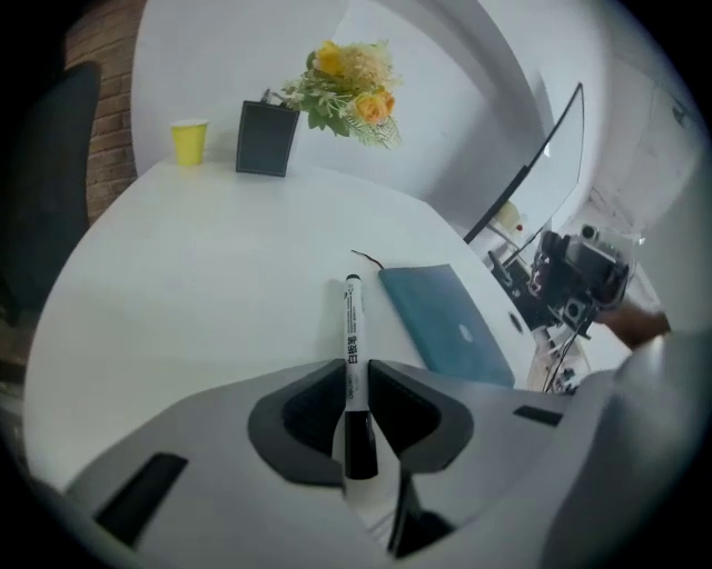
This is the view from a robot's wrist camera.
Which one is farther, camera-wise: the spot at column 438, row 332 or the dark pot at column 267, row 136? The dark pot at column 267, row 136
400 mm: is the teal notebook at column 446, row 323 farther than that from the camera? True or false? False
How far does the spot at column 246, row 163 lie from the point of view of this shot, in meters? 0.220 m
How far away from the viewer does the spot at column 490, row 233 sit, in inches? 59.5 in
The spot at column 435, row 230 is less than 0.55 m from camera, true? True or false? True
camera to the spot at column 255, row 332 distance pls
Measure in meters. 0.106 m
